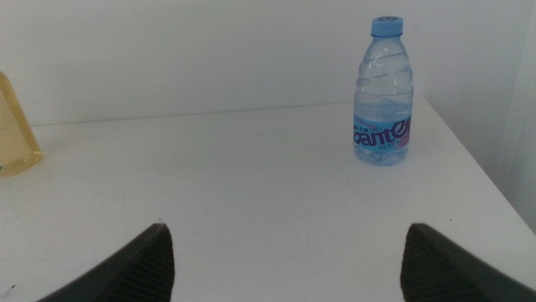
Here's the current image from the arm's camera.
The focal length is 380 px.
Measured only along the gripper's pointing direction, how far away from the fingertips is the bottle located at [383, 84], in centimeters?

It's 30.4 centimeters.

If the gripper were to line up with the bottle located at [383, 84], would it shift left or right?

Right, no doubt.

